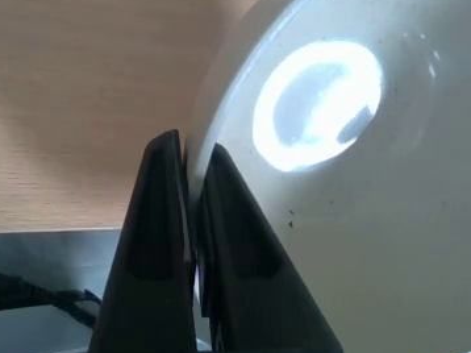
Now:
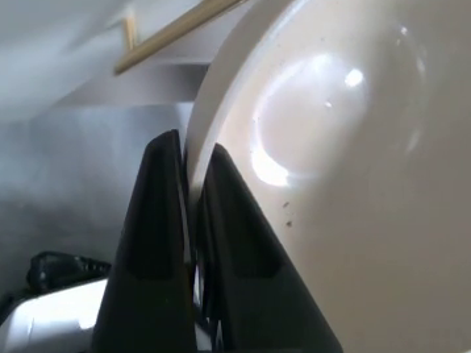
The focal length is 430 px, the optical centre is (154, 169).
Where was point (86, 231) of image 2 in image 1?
[37, 261]
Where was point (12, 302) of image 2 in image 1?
out of view
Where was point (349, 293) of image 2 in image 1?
out of view
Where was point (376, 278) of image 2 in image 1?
out of view
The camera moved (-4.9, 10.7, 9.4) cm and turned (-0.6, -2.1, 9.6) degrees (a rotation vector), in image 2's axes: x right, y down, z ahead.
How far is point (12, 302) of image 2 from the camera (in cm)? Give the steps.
Match in image 1: out of view, so can't triangulate
Depth by eye ≈ 73.6 cm
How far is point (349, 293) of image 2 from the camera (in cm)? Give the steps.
Match in image 1: out of view, so can't triangulate
Depth by eye ≈ 15.3 cm
